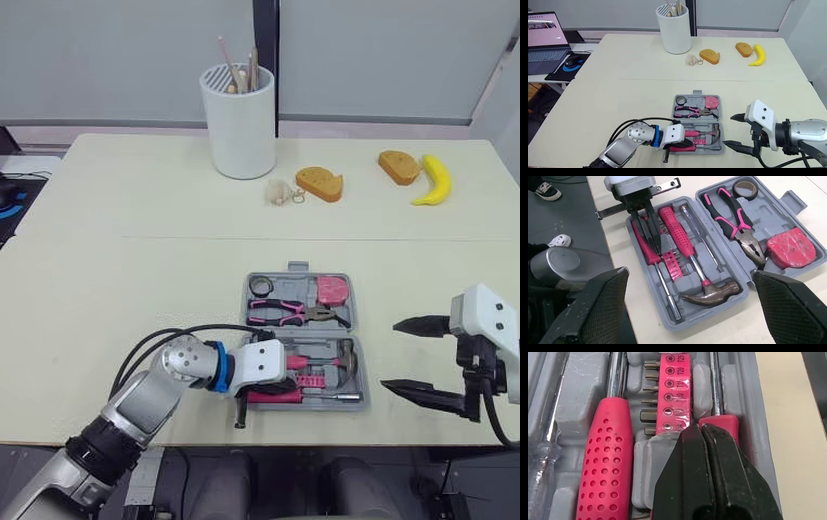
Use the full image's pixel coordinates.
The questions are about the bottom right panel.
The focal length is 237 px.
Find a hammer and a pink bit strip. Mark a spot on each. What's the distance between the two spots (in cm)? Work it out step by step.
Hammer: pixel (613, 438), depth: about 10.5 cm
Pink bit strip: pixel (672, 389), depth: about 11.7 cm
Offset across the image: about 3.4 cm
Depth offset = 11.7 - 10.5 = 1.2 cm
Straight-line distance = sqrt(offset across the image^2 + depth offset^2) = sqrt(3.4^2 + 1.2^2) = 3.6 cm
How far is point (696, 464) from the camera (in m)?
0.066
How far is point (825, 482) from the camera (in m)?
0.117
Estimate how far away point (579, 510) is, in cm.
9.5
